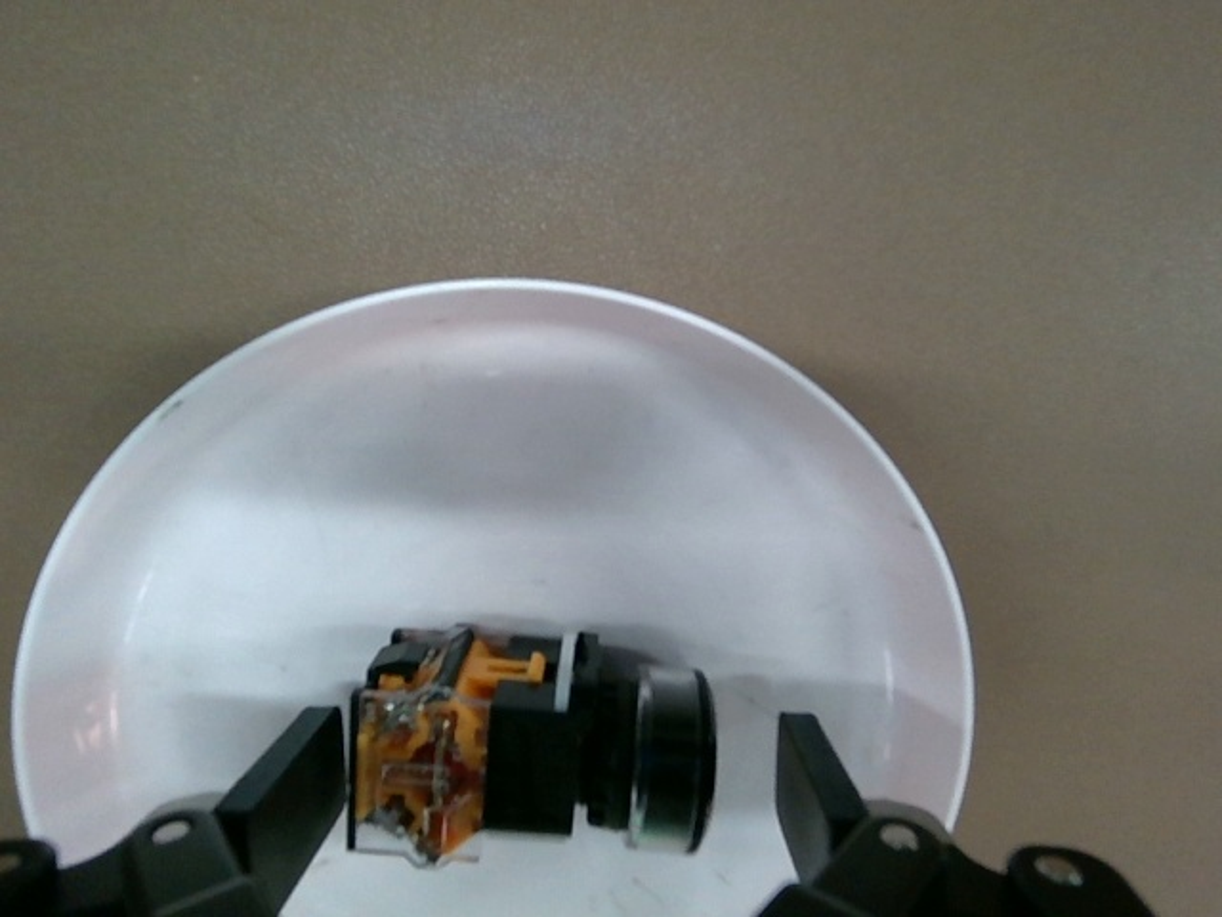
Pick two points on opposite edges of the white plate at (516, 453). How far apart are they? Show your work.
Actual size ≈ 17.0 cm
Edges: (33, 598), (957, 598)
Size in the image = 957 − 33 = 924 px
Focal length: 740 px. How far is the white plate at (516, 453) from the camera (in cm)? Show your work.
Depth = focal length × actual size ÷ size in the image = 740 × 17.0 ÷ 924 = 13.6 cm
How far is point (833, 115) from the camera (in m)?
0.145
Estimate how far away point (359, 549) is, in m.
0.151
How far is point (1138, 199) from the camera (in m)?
0.153
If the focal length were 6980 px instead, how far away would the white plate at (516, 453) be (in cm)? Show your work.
Depth = focal length × actual size ÷ size in the image = 6980 × 17.0 ÷ 924 = 128.4 cm
